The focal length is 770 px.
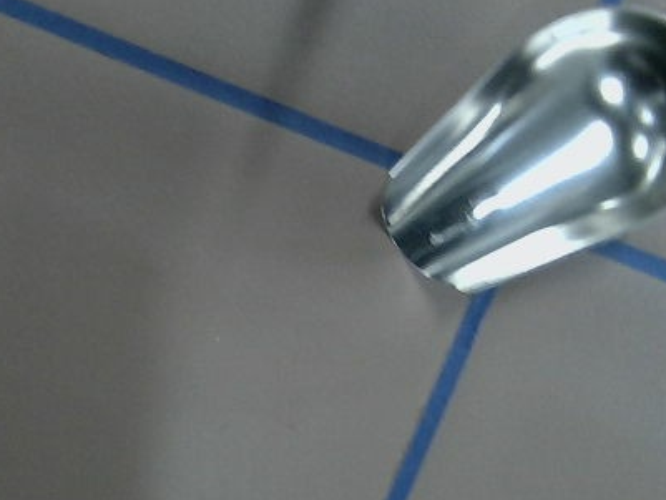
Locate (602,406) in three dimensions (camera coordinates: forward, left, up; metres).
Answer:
(0.391, -0.133, -0.078)

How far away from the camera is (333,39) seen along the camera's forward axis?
36.6 cm

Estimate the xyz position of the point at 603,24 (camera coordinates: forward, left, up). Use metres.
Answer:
(0.349, -0.118, 0.099)

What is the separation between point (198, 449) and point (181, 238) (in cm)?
10.3

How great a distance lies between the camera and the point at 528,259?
0.358m

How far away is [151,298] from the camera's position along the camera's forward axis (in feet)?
1.185

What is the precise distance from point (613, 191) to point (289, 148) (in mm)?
148

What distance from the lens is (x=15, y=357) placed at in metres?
0.354

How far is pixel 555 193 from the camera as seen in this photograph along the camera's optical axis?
14.10 inches

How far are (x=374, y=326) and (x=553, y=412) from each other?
10.0 cm

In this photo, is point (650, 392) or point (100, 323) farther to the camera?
point (650, 392)

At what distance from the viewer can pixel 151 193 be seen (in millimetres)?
359

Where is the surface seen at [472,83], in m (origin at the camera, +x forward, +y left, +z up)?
(0.375, -0.066, 0.079)

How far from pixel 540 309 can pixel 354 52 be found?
0.505 ft

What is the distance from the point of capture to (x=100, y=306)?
358 millimetres

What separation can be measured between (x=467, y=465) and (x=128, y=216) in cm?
20.6

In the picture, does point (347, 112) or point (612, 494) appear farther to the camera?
point (612, 494)

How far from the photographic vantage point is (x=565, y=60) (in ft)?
1.160

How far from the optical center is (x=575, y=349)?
0.388 m

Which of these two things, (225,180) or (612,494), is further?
(612,494)

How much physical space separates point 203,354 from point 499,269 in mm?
145
